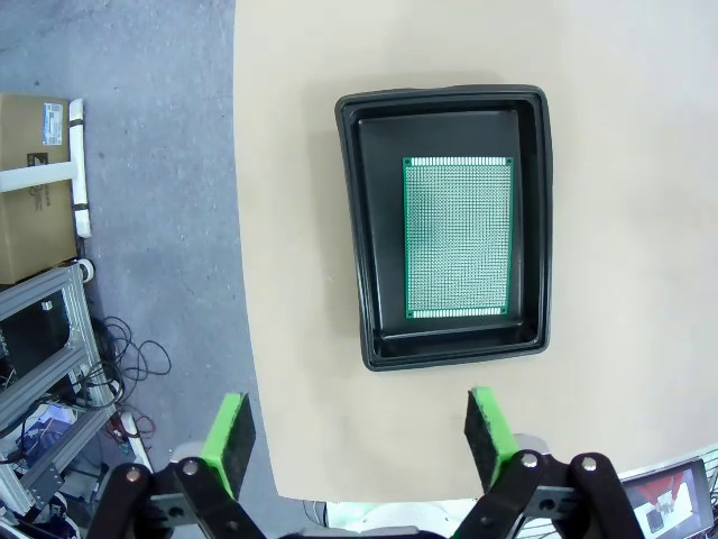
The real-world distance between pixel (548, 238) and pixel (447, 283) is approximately 82mm.
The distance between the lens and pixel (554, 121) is 258mm.
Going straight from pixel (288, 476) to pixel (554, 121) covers 394mm.
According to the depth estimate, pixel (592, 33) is 234mm from the camera.
